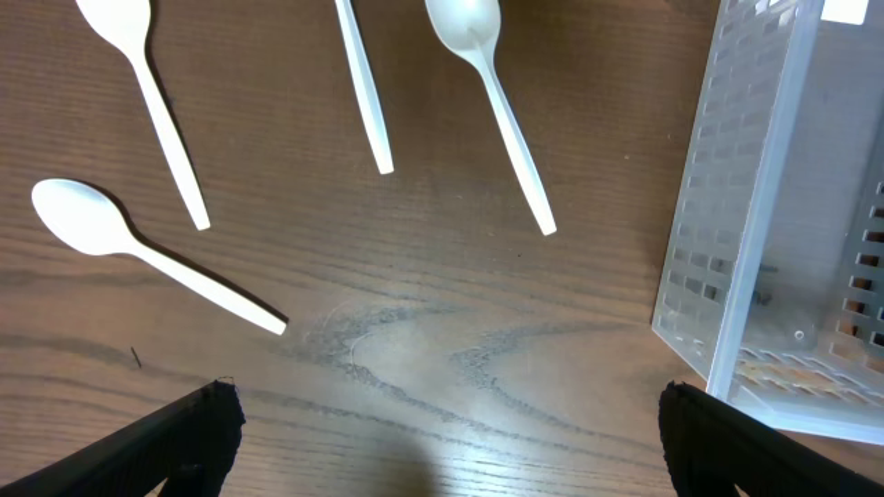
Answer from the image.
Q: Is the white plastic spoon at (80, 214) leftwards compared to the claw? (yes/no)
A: yes
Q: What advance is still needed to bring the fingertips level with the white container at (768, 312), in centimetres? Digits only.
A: 15.4
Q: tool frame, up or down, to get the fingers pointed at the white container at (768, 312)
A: down
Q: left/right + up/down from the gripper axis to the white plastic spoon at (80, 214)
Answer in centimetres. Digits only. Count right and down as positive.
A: -21.6, 2.5
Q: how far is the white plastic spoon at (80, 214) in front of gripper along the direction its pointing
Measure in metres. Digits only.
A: 0.175
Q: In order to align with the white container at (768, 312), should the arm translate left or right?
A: right
